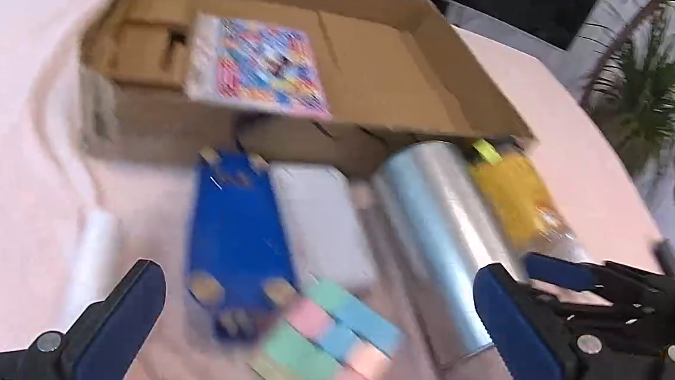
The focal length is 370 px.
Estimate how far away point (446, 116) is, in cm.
43.6
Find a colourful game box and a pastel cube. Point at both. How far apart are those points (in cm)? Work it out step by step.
Colourful game box: at (250, 64), depth: about 32.5 cm
Pastel cube: at (307, 316), depth: about 16.2 cm
Gap in the image plane: about 16.6 cm
Depth gap = 32.5 - 16.2 = 16.3 cm
Total distance = sqrt(gap in the image plane^2 + depth gap^2) = sqrt(16.6^2 + 16.3^2) = 23.3 cm
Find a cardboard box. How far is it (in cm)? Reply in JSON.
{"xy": [400, 78], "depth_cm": 46.5}
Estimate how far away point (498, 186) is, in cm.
26.8
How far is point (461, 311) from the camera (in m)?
0.19
